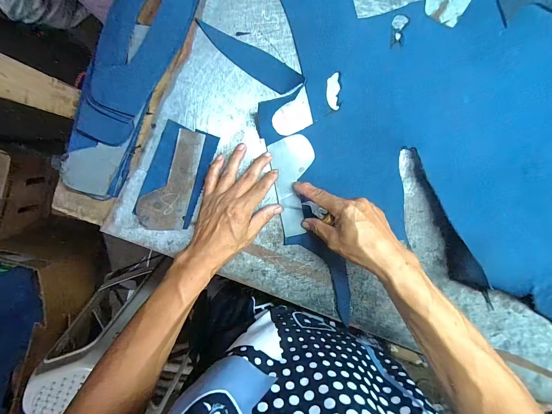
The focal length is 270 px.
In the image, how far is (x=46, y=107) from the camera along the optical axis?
302mm

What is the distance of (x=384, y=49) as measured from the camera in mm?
384

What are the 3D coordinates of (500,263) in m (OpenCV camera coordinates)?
(0.337, 0.085, 0.411)

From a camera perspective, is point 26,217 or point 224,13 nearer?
point 224,13

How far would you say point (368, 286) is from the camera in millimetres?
425

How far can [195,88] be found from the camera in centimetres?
36.6

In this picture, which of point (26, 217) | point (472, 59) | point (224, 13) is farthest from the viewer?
point (26, 217)

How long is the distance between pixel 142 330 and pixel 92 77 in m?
0.303

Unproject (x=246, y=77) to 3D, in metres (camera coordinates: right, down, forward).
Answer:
(-0.041, -0.177, 0.375)

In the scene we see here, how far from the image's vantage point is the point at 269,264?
1.331 ft

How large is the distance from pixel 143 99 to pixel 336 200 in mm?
281

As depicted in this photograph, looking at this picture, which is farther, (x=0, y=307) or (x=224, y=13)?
(x=0, y=307)

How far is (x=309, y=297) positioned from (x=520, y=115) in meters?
0.427

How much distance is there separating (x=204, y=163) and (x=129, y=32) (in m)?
0.178

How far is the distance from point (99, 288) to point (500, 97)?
141.1cm

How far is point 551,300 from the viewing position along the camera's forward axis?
438 mm

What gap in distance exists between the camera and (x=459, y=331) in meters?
0.295

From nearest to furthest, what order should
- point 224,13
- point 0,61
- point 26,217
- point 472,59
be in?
point 0,61, point 224,13, point 472,59, point 26,217

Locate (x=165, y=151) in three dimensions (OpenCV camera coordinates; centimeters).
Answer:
(-14.8, -7.4, 36.7)

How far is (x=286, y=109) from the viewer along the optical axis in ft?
1.273

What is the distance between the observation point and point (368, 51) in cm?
38.4

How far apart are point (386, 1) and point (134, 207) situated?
45.1cm

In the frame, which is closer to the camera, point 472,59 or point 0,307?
point 472,59
